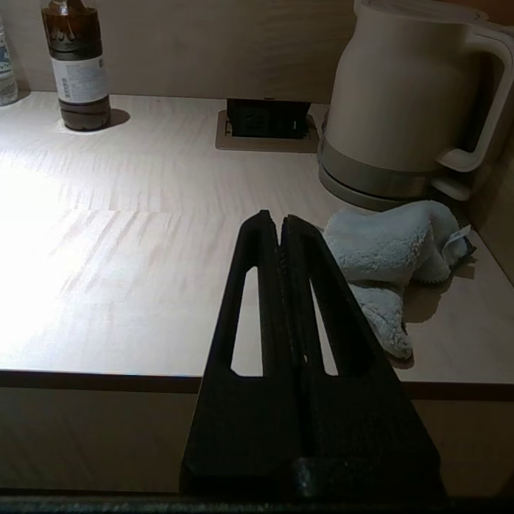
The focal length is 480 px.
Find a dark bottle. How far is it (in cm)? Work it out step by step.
Pixel: (71, 18)
Edge pixels: (51, 60), (101, 50)
Apparent span = √((101 - 51)² + (60 - 50)²) = 51 px
Real span ≈ 6.0 cm
Depth = focal length × real span / apparent span = 480 × 6.0 / 51 = 56.5 cm
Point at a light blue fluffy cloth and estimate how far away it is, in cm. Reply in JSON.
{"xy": [398, 246], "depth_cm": 35.3}
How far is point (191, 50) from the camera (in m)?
0.695
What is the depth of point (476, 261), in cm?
44.5
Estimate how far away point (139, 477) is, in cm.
39.8
